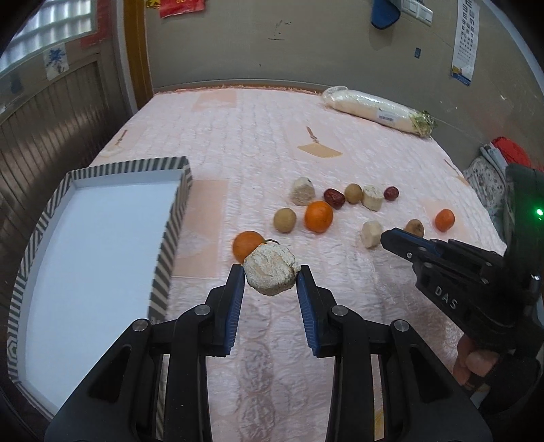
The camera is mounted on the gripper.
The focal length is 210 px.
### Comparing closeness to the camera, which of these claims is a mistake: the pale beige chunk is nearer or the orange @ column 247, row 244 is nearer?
The orange is nearer

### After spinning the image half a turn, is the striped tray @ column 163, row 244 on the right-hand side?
Yes

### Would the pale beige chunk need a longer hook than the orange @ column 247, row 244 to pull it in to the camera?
No

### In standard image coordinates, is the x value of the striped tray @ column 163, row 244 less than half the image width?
Yes

